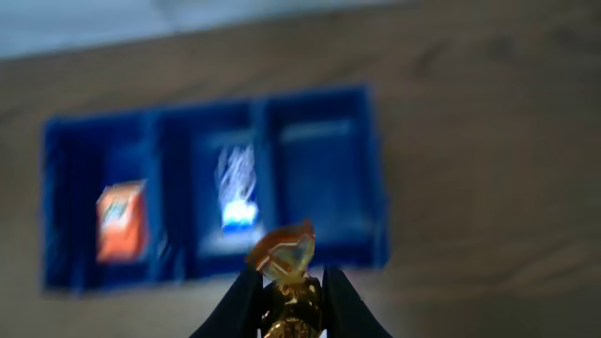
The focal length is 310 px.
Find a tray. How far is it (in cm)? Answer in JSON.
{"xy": [324, 178], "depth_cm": 33.9}
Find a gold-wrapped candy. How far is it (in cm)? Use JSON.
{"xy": [284, 253], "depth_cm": 8.2}
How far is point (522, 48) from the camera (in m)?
0.358
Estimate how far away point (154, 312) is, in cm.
32.9
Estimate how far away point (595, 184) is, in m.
0.333
